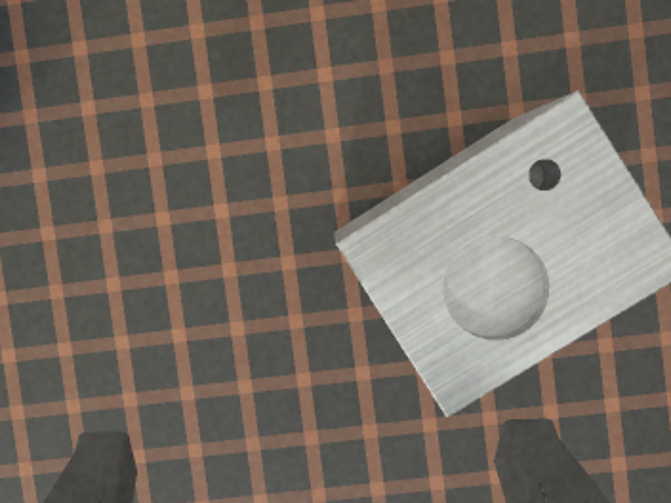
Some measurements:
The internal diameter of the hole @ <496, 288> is 2.3 cm.
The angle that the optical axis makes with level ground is 86 deg.
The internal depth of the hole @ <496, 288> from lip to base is 0.5 cm.
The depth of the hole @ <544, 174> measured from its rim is 1.3 cm.
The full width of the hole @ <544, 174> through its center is 0.7 cm.
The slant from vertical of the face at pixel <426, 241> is 90 deg.
